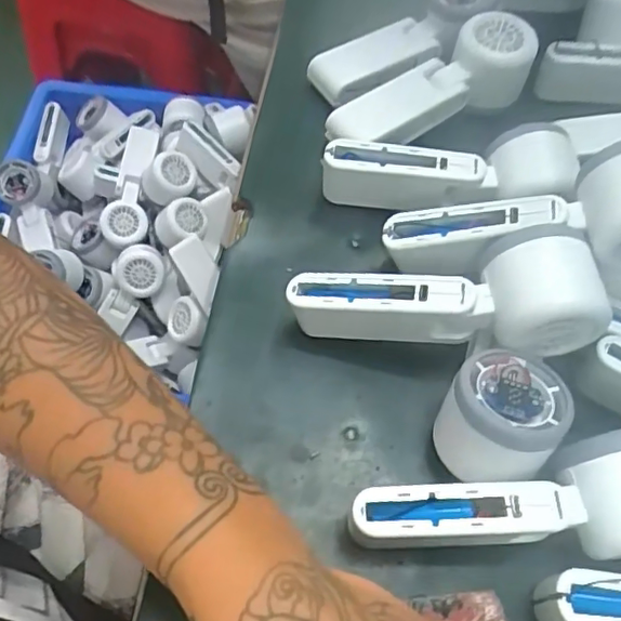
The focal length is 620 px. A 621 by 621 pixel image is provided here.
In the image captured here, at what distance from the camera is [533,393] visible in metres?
0.308

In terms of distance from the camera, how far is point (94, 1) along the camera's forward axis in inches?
38.72

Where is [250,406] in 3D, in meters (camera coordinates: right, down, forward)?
(-0.034, 0.054, 0.349)

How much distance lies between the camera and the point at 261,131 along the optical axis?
47.7cm

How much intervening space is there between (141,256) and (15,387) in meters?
0.482

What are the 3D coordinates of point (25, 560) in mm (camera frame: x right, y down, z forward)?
(-196, 172, 423)

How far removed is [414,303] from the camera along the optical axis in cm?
32.3

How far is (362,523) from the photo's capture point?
0.941ft

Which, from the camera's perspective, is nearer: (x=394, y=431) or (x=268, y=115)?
(x=394, y=431)

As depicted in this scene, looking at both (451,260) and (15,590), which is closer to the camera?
(451,260)

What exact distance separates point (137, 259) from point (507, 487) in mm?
541

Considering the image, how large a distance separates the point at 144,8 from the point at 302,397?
0.852 m

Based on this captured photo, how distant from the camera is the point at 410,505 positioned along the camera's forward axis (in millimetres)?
291

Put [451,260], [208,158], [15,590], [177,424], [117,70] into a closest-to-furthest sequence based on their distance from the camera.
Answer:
[177,424], [451,260], [15,590], [208,158], [117,70]

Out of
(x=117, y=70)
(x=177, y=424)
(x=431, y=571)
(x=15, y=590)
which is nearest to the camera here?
(x=177, y=424)

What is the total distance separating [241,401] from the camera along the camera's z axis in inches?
13.77

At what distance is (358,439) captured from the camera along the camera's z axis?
34.4 centimetres

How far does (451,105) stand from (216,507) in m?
0.326

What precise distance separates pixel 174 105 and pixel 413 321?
64.4 cm

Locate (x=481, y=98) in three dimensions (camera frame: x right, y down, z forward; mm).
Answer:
(128, -158, 459)

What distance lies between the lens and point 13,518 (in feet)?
1.478

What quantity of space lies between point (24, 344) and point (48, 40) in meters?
0.934
